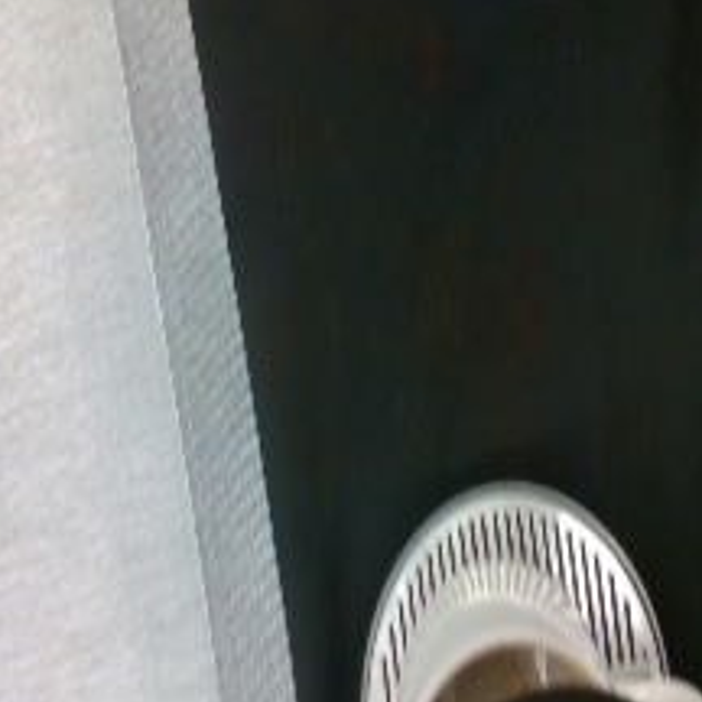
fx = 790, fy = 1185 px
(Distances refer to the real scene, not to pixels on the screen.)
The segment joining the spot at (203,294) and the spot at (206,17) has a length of 3.9 in.
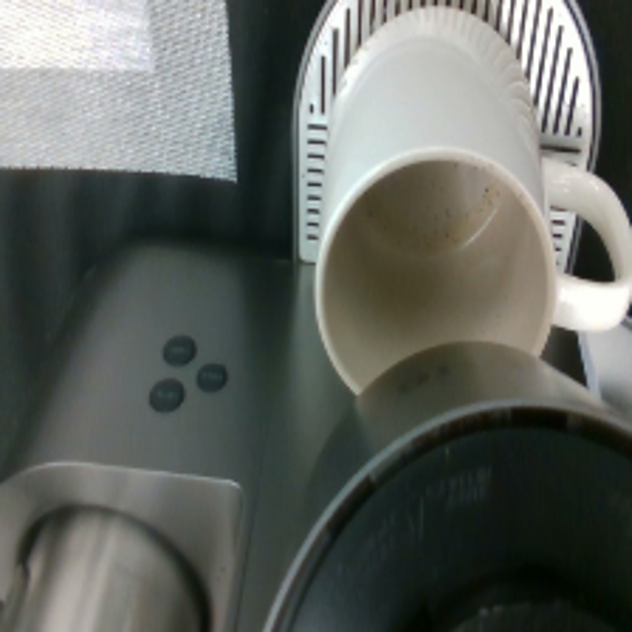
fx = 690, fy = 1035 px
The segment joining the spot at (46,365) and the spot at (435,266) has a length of 7.9 in.
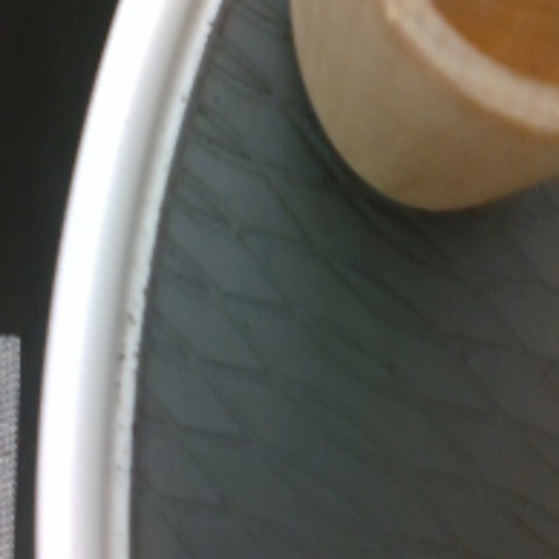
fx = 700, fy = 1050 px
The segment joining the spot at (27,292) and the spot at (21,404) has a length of 1.3 in.
